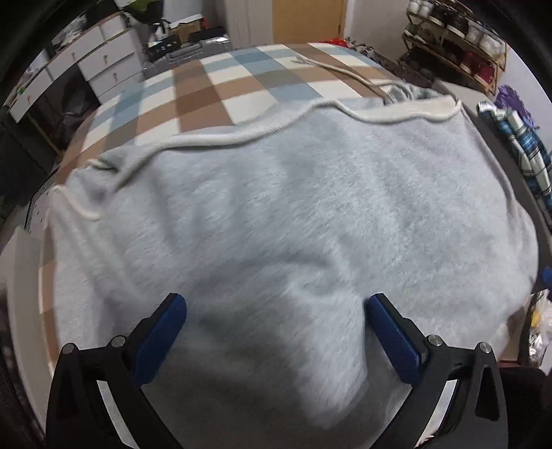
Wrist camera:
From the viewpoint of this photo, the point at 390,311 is 8 centimetres away.
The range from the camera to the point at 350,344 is 8 centimetres.
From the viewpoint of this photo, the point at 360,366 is 8 centimetres away.
